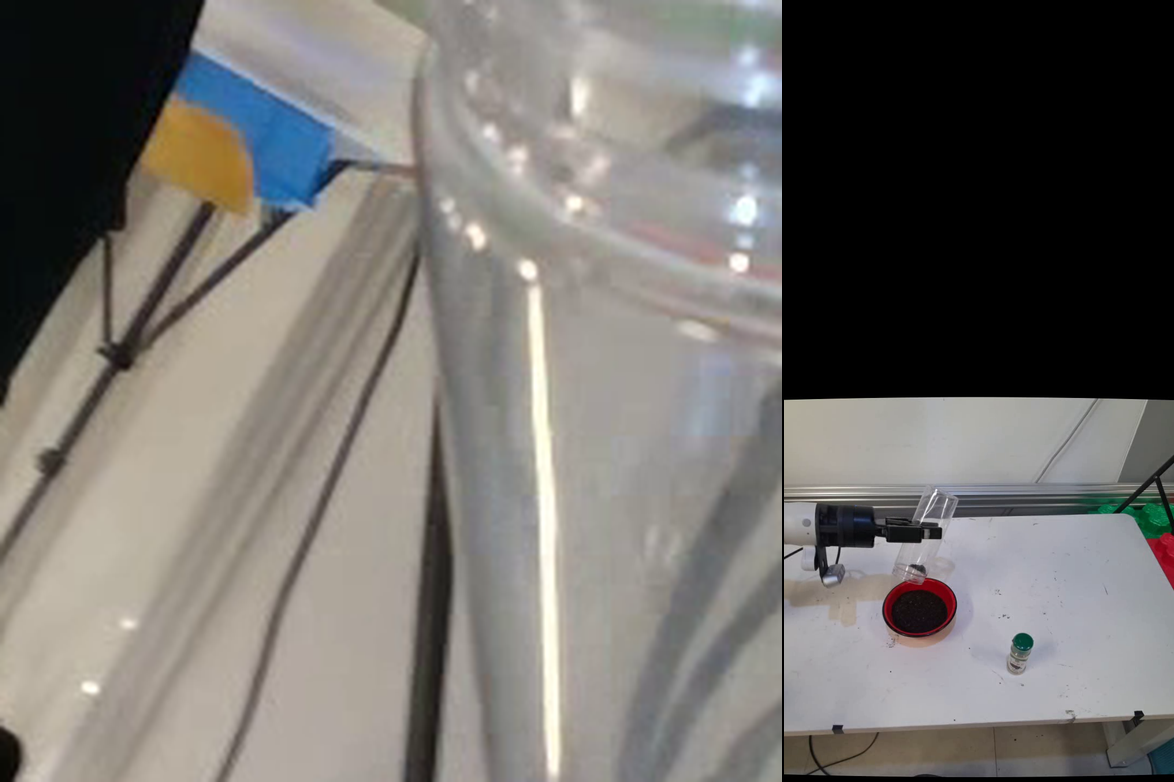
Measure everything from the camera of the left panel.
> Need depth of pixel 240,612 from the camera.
2592 millimeters
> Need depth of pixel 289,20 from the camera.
1545 millimeters
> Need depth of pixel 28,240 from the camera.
956 millimeters
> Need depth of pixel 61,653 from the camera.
3016 millimeters
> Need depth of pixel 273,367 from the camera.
2851 millimeters
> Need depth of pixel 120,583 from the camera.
2946 millimeters
